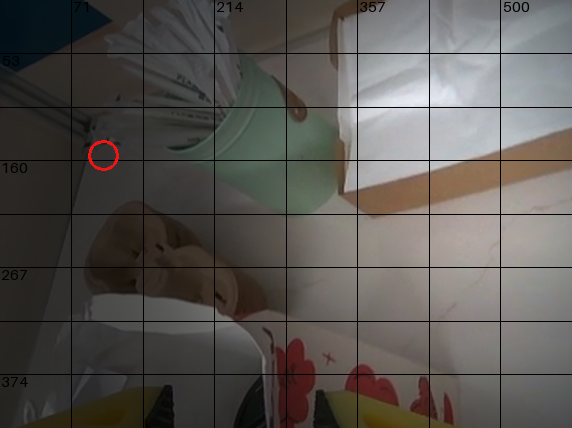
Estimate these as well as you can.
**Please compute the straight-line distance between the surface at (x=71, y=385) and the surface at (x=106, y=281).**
Around 29.3cm.

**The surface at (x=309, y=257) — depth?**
56.1cm or so.

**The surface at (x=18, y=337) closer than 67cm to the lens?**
no

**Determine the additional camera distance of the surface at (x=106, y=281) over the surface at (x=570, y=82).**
By about 17.2cm.

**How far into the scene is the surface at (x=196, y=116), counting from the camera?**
52.5cm from the camera.

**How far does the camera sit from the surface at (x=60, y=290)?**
Maybe 80.5cm.

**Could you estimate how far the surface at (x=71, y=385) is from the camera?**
Close to 30.3cm.

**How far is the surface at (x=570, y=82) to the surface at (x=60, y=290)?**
67.4cm or so.

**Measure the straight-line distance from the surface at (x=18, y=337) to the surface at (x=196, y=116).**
Roughly 54.9cm in a straight line.

